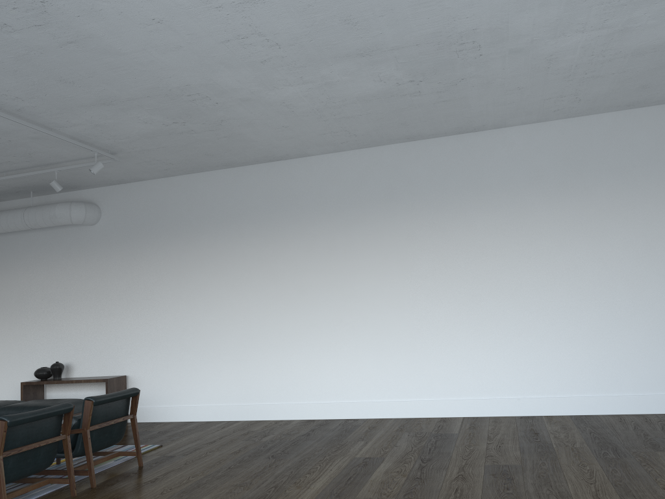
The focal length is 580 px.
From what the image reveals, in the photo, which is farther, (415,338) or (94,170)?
(415,338)

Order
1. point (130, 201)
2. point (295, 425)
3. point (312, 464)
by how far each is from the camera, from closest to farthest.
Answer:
point (312, 464), point (295, 425), point (130, 201)

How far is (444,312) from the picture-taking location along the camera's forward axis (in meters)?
6.60

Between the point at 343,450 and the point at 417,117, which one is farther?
the point at 417,117

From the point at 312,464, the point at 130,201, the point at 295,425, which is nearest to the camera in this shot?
the point at 312,464

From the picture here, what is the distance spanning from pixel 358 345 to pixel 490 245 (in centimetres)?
193

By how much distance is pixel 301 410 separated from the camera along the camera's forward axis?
22.8 ft

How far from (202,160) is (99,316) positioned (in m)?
2.69

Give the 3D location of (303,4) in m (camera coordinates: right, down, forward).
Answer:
(-0.19, -1.59, 3.74)

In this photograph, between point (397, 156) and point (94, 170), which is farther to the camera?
point (397, 156)

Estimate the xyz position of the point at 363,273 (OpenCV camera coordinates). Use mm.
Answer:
(370, 284, 6910)

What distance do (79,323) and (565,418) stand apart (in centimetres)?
629

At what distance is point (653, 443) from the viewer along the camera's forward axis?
474 centimetres

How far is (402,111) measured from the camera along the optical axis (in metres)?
5.84

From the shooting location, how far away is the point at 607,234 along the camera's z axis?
6199 millimetres

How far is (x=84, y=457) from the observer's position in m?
5.59

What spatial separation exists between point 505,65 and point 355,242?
2817mm

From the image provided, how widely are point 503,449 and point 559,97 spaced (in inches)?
135

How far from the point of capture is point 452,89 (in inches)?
211

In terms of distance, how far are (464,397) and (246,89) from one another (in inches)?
159

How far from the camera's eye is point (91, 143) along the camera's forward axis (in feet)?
20.4

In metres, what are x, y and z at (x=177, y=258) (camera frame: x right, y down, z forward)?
(-2.05, 0.12, 7.64)

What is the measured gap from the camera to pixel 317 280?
23.2 ft
